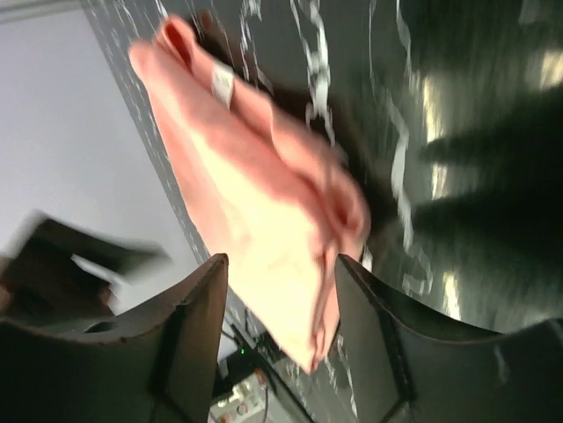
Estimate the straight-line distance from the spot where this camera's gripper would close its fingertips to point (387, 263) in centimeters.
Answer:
5.3

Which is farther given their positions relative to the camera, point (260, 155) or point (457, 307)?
point (260, 155)

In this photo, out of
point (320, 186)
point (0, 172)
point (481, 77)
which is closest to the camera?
point (481, 77)

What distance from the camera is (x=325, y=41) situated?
133 millimetres

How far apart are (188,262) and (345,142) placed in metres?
0.860

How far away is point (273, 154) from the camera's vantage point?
0.606ft

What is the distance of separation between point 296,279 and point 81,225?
76.0 centimetres

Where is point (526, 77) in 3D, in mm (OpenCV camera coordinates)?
(57, -32, 80)

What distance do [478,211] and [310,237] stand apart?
0.075 m

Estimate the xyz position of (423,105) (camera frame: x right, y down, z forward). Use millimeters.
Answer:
(44, -35, 108)

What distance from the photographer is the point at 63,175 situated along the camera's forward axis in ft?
2.472

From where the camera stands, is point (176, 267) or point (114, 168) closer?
point (114, 168)

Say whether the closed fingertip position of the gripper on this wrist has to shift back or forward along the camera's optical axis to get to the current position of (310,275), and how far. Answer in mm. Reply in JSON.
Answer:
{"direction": "forward", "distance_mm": 40}

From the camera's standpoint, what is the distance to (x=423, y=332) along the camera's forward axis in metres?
0.067

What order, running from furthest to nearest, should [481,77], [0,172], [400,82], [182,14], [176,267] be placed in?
1. [176,267]
2. [0,172]
3. [182,14]
4. [400,82]
5. [481,77]

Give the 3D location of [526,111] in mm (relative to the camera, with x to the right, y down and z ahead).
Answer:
(59, -25, 83)

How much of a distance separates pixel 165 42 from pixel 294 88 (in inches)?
5.42

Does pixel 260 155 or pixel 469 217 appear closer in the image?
pixel 469 217

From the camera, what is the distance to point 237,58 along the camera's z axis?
203 mm

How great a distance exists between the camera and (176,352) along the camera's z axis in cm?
7.9

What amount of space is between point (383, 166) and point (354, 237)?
1.52 inches

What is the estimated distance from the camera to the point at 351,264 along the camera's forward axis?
0.423ft

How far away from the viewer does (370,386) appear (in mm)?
94

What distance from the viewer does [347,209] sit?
0.523ft

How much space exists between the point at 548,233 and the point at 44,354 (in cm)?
11.3

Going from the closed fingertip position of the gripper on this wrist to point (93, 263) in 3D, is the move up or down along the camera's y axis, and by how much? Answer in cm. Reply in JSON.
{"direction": "down", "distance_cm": 2.4}

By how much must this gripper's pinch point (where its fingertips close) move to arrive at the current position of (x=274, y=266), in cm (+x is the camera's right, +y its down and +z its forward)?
(-0.5, 1.5, 8.1)
